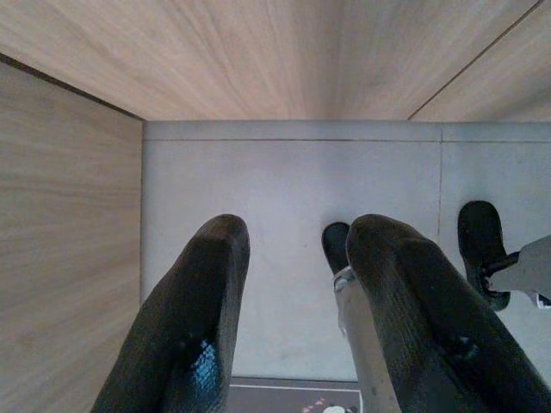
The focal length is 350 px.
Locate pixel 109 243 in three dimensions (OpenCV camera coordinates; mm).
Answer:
(-290, 66, 596)

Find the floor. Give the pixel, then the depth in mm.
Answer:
[293, 188], 686 mm

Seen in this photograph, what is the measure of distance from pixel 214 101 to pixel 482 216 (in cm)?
51.9

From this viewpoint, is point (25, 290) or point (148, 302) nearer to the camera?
point (148, 302)

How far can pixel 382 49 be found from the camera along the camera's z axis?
13.28 inches

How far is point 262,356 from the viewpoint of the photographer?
0.710 meters

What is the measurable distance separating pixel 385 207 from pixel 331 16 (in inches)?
17.89

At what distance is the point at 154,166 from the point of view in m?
0.708

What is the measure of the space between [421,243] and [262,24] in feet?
0.910

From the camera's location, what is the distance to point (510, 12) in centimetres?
26.6

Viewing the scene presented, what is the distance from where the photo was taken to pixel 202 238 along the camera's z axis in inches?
3.06

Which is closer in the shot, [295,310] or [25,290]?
[25,290]

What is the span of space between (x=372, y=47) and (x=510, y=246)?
1.740ft

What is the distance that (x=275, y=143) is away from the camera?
684mm

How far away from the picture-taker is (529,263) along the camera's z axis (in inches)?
19.41

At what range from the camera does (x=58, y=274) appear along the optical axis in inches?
18.77

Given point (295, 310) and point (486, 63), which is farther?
point (295, 310)

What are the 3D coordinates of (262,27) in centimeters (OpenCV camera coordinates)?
(-1.4, -15.3, 30.0)
